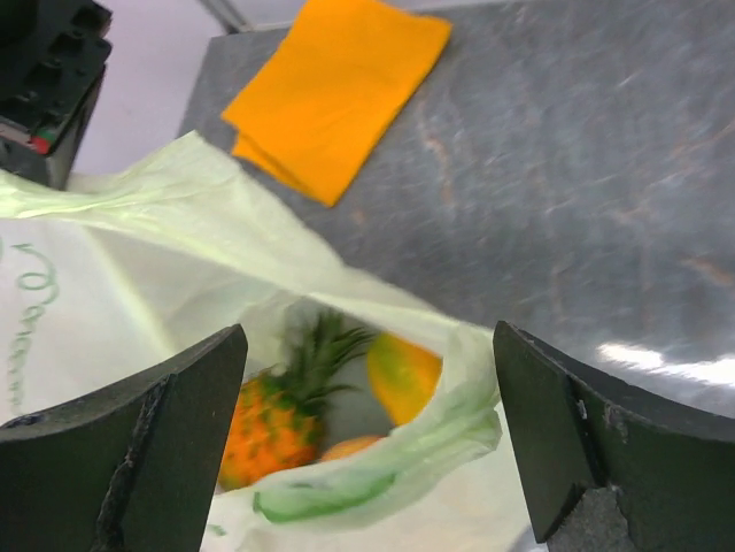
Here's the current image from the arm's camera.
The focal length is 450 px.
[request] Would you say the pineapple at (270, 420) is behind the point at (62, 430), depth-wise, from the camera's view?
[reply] yes
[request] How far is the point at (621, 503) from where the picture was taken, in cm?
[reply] 7.4 centimeters or so.
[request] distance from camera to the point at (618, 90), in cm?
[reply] Roughly 42.6 centimeters.
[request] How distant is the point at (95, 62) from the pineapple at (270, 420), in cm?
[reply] 33.3 centimeters
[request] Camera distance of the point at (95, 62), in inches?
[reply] About 7.4 inches from the camera.
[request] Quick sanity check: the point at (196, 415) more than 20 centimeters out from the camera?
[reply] no
